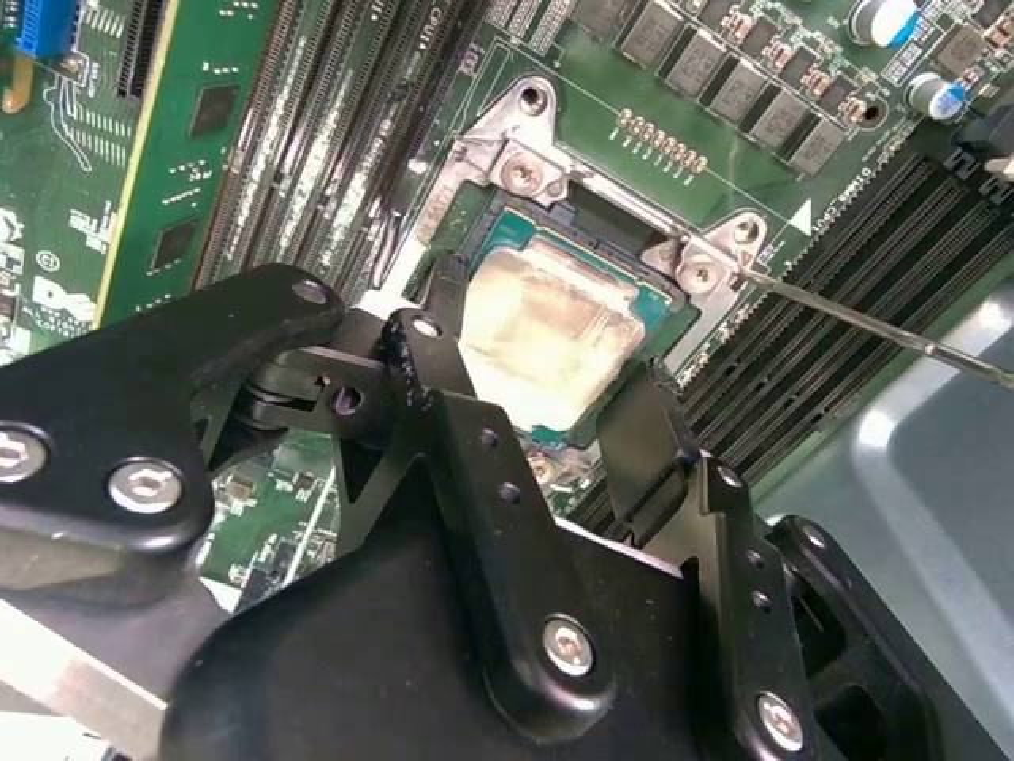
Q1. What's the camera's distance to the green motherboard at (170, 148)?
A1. 10.7 centimetres

